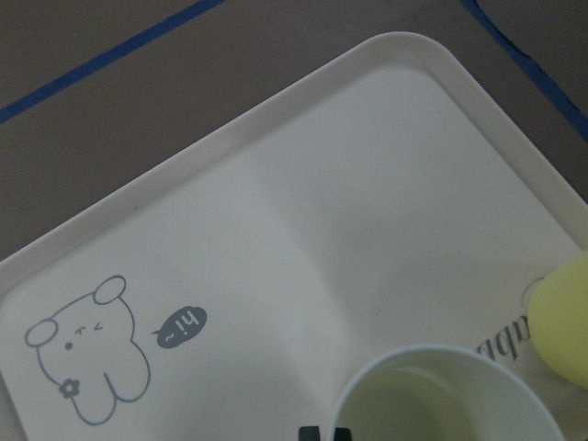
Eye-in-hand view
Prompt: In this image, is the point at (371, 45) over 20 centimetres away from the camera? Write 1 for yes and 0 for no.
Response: 1

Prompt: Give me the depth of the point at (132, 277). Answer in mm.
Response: The camera is 231 millimetres from the point at (132, 277).

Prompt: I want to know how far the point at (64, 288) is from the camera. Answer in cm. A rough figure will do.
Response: Approximately 23 centimetres.

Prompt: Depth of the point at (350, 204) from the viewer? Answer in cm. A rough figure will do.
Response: It's about 23 centimetres away.

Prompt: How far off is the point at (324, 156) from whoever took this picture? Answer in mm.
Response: That's 242 millimetres.

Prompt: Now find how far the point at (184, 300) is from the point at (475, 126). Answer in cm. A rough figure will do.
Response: 19 centimetres

